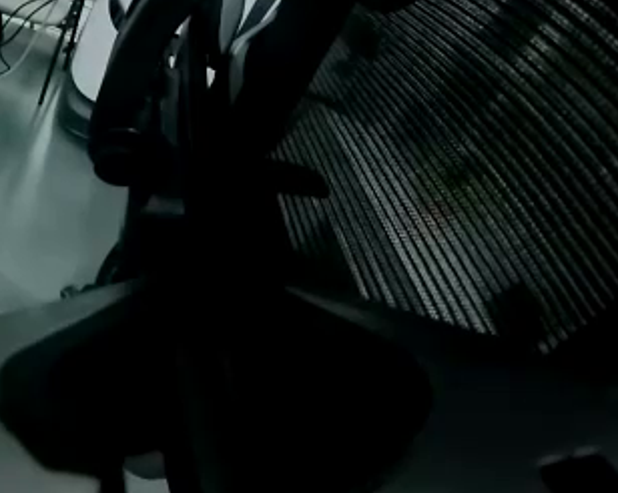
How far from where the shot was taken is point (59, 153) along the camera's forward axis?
2.868 ft

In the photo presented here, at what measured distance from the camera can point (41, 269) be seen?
71.6 cm

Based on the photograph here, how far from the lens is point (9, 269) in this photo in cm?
64.1

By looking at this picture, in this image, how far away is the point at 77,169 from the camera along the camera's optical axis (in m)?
0.92

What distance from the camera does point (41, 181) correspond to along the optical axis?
789 millimetres

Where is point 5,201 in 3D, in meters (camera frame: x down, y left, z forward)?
(-0.061, 0.956, 0.673)

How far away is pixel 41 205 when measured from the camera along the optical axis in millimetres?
768

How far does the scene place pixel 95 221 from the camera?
2.973ft

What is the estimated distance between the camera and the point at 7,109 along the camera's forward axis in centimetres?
73.4

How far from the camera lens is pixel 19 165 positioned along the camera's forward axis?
73.5 cm
